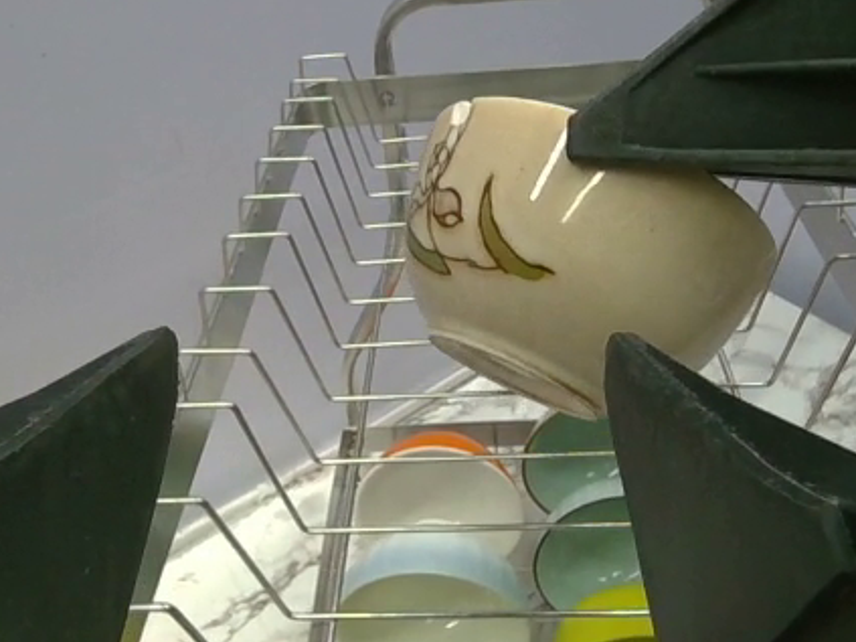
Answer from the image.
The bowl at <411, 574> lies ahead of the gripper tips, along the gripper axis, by 6.8 cm.
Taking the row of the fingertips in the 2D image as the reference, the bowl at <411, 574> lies below it.
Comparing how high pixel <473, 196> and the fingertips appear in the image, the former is higher.
